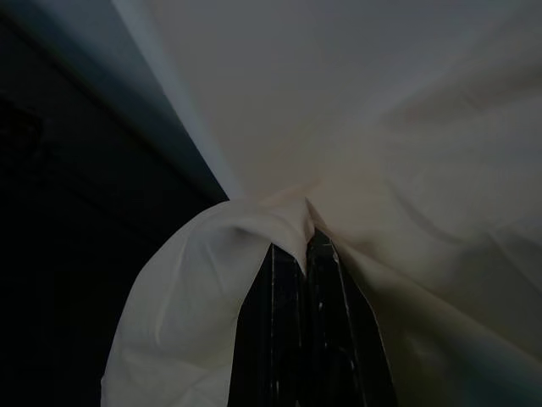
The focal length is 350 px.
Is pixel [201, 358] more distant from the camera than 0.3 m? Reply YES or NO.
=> NO.
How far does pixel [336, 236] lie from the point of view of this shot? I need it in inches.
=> 4.2 in.
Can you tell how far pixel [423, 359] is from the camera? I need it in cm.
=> 8.1 cm.
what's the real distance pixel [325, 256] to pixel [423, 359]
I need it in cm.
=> 3.3 cm.
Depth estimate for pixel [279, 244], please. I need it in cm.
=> 9.7 cm.
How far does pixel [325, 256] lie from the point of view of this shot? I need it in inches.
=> 3.5 in.
